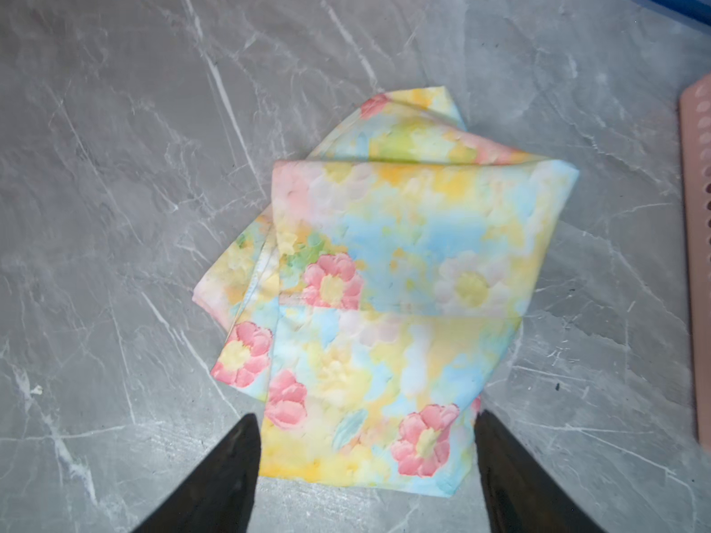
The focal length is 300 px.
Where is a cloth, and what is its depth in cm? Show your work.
Position in the image: (370, 290)
Edges: (296, 478), (439, 88)
Size in pixels = √((439 − 296)² + (478 − 88)²) = 415 px
Actual size ≈ 30.8 cm
Depth = focal length × actual size ÷ size in pixels = 300 × 30.8 ÷ 415 = 22.3 cm
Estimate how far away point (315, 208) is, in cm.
20.7
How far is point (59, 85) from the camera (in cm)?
25.2
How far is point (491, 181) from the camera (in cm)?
19.9
